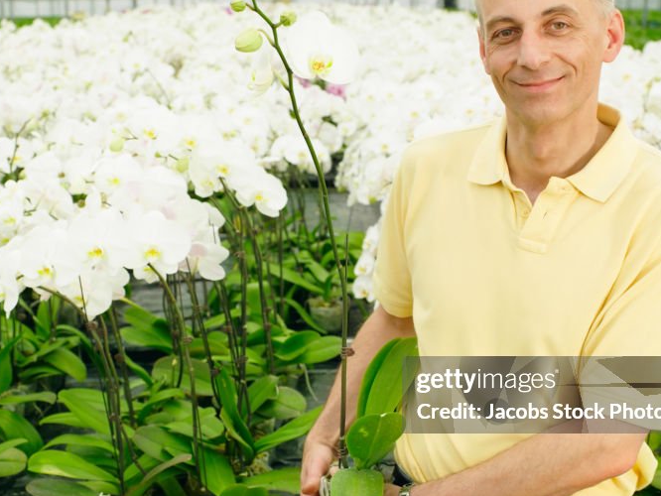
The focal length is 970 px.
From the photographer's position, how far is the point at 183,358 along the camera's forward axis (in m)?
2.24

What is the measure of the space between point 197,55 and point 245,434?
15.7ft

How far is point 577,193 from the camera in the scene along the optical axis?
140 cm

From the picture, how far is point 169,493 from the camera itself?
2.06 metres

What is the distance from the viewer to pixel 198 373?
238 centimetres

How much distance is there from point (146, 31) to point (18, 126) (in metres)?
4.54

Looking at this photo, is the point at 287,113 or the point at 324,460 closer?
the point at 324,460

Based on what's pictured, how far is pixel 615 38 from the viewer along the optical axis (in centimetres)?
144

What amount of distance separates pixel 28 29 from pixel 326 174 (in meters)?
3.30

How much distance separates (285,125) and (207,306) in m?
0.63

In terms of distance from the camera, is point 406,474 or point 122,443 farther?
point 122,443

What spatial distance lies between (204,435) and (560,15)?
1135mm

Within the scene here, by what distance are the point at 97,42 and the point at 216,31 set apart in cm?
178

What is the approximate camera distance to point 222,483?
75.8 inches

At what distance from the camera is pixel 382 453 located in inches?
57.3

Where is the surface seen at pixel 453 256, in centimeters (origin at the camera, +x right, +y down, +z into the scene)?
(18, 1, 147)

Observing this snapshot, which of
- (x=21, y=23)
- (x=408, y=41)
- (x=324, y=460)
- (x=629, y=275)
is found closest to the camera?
(x=629, y=275)

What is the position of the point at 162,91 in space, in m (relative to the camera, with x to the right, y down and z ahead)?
(-0.75, -0.70, 4.35)

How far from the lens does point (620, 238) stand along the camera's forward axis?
1.35 meters

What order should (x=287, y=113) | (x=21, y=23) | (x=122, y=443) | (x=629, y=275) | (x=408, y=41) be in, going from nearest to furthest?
(x=629, y=275) < (x=122, y=443) < (x=287, y=113) < (x=408, y=41) < (x=21, y=23)

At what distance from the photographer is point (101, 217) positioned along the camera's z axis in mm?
1562

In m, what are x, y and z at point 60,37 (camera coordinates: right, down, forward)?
(-1.93, -1.50, 6.90)

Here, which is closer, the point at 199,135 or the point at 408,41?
the point at 199,135
